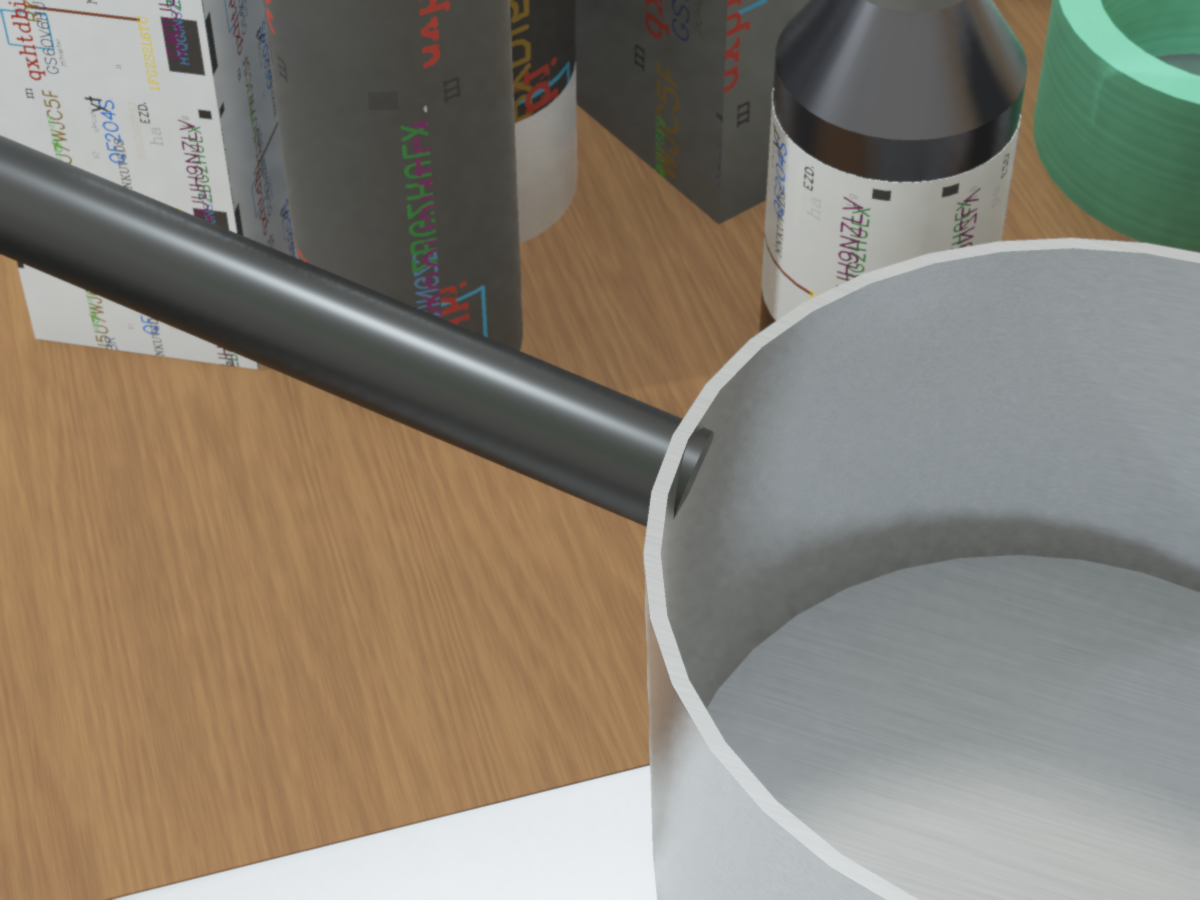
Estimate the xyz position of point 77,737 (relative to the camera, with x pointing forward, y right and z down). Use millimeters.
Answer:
(522, -112, 62)

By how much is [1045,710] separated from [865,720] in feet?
0.127

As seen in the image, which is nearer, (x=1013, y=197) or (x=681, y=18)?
(x=681, y=18)

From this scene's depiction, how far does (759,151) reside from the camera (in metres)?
0.624

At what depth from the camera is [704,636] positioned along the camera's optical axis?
1.646ft

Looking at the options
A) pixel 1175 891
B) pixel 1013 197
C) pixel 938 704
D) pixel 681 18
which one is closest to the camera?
pixel 1175 891

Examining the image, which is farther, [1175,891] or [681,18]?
[681,18]

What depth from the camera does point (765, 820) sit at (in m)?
0.395

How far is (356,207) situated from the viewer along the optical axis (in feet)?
1.756

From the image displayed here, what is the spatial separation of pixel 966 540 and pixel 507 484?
10.8 cm

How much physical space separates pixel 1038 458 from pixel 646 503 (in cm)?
11.6

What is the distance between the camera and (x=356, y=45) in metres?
0.502

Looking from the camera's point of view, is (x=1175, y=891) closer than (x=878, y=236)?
Yes

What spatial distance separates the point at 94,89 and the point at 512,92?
0.305ft

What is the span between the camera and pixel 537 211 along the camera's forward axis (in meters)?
0.625

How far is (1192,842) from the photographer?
1.630 ft

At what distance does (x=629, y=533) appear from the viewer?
1.840 ft

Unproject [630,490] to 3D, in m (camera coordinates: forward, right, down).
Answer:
(0.451, 0.006, 0.008)

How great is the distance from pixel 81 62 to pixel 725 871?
23.8 centimetres

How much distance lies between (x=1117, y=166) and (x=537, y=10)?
0.155m

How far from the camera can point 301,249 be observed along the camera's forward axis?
56.1cm

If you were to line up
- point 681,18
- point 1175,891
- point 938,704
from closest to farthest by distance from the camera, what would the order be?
1. point 1175,891
2. point 938,704
3. point 681,18

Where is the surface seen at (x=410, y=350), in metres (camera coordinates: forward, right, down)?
(0.455, -0.035, -0.019)
